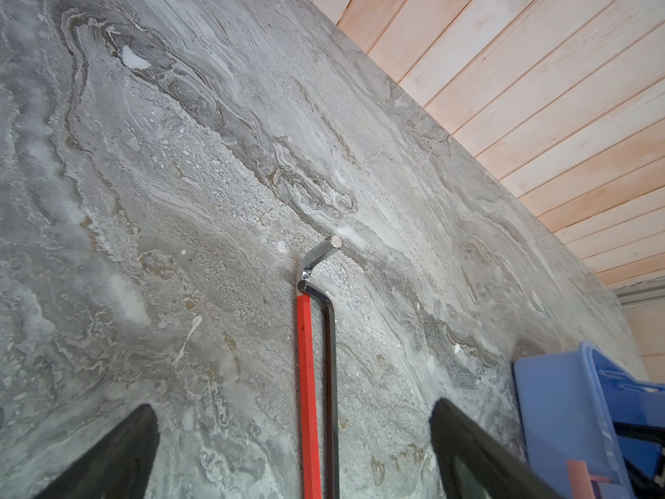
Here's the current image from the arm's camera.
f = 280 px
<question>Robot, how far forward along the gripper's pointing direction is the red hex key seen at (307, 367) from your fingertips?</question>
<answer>79mm</answer>
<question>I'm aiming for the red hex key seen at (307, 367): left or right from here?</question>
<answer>right</answer>
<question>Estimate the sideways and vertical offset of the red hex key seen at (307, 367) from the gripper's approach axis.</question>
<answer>right by 11mm and down by 62mm</answer>
